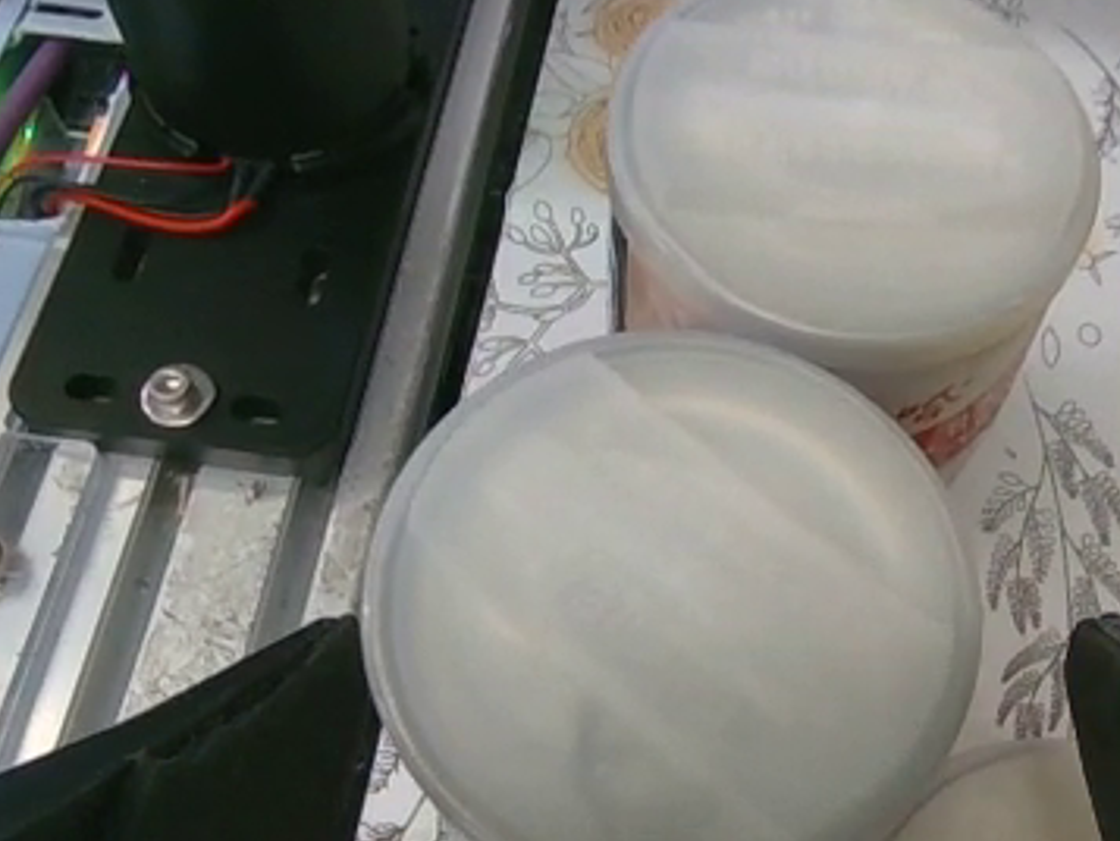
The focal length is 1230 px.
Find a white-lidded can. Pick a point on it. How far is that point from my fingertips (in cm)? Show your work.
Where the fingertips would meet: at (720, 645), depth: about 14.9 cm
White-lidded can: at (851, 161), depth: about 15.8 cm
Forward = object depth - fingertip depth = 15.8 - 14.9 = 0.9 cm
Right of the fingertips: about 1.7 cm
Down from the fingertips: about -6.1 cm
Distance = sqrt(forward^2 + right^2 + down^2) = sqrt(0.9^2 + 1.7^2 + (-6.1)^2) = 6.4 cm
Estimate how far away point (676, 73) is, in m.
0.16
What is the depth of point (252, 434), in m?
0.26
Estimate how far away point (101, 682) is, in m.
0.24
